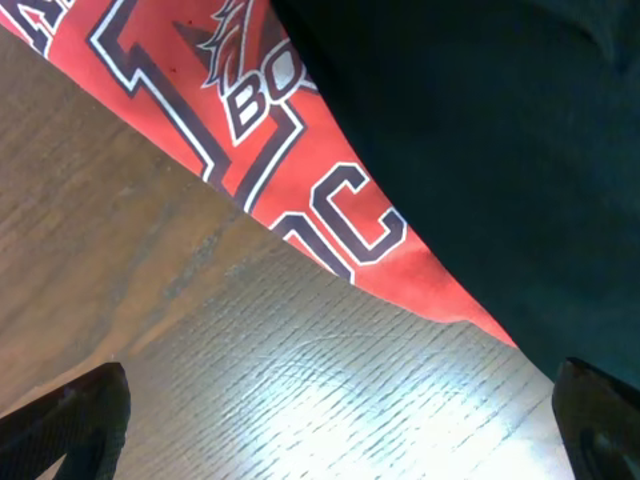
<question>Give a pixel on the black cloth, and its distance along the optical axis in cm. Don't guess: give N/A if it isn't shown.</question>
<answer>column 555, row 147, 19.6 centimetres</answer>
